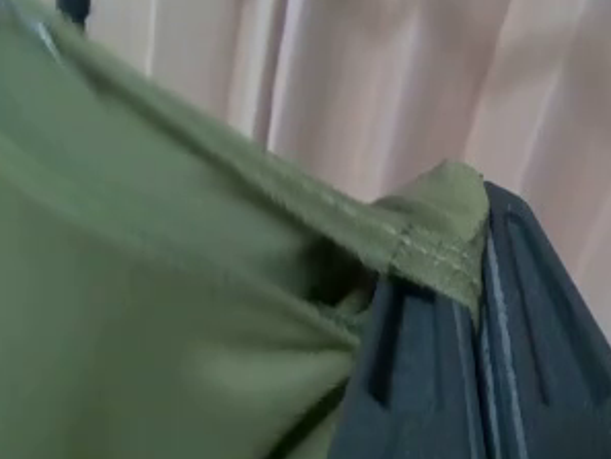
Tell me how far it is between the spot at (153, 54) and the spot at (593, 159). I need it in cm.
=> 58.8 centimeters
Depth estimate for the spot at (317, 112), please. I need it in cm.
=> 87.8 centimeters
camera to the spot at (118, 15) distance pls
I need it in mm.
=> 1010 millimeters
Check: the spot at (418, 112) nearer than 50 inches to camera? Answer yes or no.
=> yes
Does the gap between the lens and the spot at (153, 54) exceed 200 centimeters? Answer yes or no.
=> no
